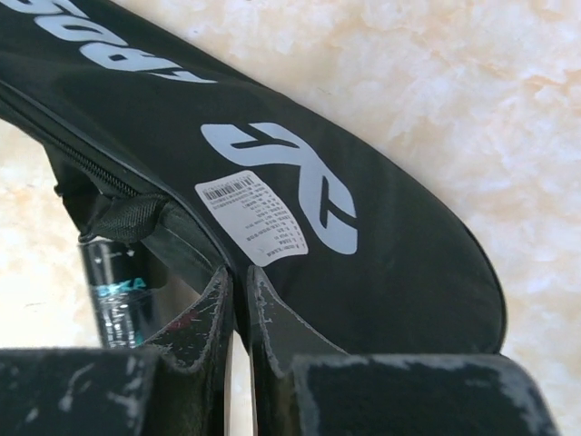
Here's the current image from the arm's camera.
| range to the point at (14, 247) | 37.6 cm |
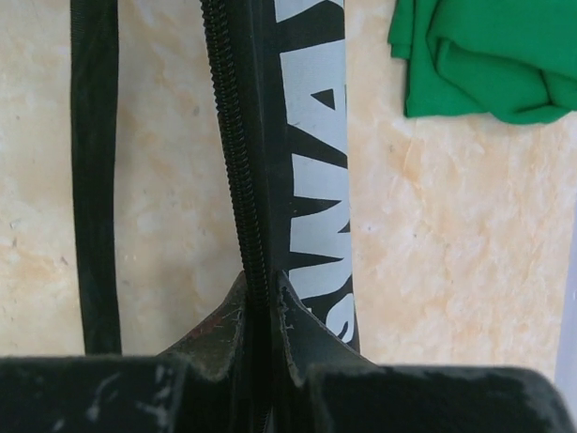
| range to the point at (129, 212) | 24.3 cm |
